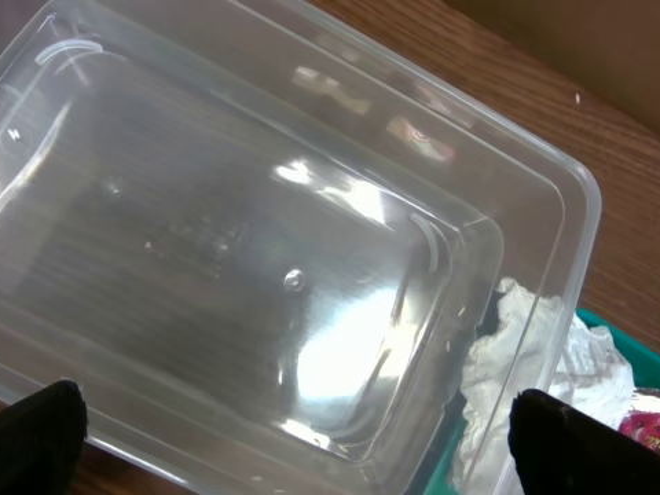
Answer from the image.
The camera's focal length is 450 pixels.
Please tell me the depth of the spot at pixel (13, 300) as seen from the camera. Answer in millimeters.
235 millimeters.
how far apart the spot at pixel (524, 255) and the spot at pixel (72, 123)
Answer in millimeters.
292 millimeters.
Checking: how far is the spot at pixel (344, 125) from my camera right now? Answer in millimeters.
273 millimeters.
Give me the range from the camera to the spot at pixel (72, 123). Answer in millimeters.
256 millimeters.
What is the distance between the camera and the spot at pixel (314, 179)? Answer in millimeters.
282 millimeters.
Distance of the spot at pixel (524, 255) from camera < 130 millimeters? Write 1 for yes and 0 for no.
0
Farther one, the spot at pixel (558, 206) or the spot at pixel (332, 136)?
The spot at pixel (332, 136).
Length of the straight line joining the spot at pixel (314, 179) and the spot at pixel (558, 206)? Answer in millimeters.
137 millimeters.
